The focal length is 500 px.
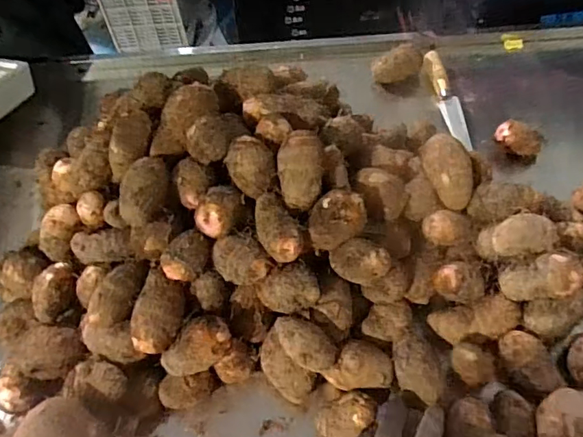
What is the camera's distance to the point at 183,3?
209.8 cm

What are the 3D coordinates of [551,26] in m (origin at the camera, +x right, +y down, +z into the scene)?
(0.447, -0.331, 0.863)

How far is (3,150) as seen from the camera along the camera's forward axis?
0.760 m

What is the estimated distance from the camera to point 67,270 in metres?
0.513

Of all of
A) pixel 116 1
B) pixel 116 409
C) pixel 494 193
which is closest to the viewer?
pixel 116 409

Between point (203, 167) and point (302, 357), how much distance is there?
20.8 centimetres

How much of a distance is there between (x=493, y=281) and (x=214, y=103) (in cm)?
34.3

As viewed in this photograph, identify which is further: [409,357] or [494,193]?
[494,193]

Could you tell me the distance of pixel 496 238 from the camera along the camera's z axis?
0.498 m

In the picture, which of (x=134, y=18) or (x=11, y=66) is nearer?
(x=11, y=66)

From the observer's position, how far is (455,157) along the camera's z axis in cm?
53.0

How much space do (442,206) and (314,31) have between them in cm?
108.1

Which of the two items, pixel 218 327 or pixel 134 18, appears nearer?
pixel 218 327

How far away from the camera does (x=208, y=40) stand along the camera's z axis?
2.171 meters

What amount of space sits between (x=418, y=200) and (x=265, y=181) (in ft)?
0.564

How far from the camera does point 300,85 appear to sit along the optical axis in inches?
25.61

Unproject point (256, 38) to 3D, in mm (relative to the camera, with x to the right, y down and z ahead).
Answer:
(-104, -532, 1479)

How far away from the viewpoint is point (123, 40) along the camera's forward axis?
2021 millimetres

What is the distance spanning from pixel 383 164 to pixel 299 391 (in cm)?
25.4

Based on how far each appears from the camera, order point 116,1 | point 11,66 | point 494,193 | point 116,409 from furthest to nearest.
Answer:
point 116,1 → point 11,66 → point 494,193 → point 116,409

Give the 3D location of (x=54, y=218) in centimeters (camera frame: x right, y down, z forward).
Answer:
(-24.4, 0.0, 51.8)

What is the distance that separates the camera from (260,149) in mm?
485

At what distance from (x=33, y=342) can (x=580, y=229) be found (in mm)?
570
